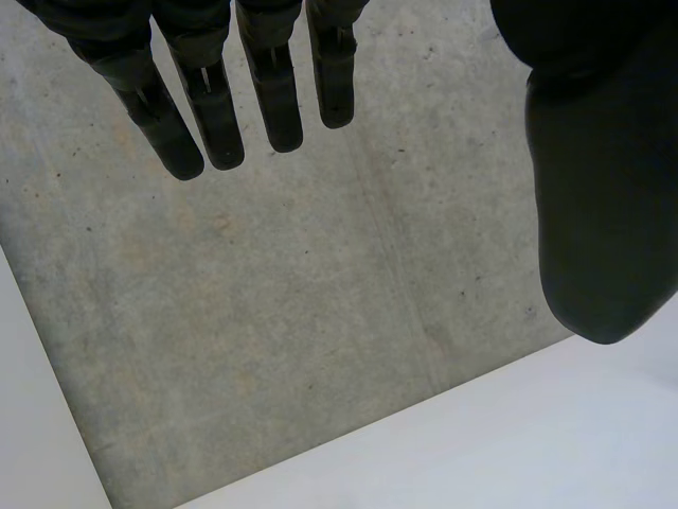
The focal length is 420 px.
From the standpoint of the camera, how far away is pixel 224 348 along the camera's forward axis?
680 millimetres

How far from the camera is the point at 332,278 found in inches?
27.64

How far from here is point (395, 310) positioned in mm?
720

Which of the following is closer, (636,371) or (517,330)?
(636,371)

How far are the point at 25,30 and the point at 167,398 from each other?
60.6cm

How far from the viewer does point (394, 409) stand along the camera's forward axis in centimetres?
72.4

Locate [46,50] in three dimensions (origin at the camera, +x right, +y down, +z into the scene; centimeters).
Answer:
(-44.9, -31.7, 63.0)

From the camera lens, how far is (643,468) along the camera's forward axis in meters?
0.43

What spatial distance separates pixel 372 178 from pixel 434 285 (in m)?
0.21

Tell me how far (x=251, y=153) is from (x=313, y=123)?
11.3cm

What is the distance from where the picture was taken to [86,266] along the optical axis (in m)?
0.65

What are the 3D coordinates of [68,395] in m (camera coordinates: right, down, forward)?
(-0.427, 0.215, 0.647)

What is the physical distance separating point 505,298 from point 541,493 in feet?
1.20

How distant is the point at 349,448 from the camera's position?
2.184 feet

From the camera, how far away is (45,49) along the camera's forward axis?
2.065 ft

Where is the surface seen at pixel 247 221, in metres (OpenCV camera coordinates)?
(-0.151, -0.060, 0.679)

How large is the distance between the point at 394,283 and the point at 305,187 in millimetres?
223

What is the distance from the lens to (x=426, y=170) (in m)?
0.72

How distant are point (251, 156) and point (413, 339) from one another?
41.5 centimetres
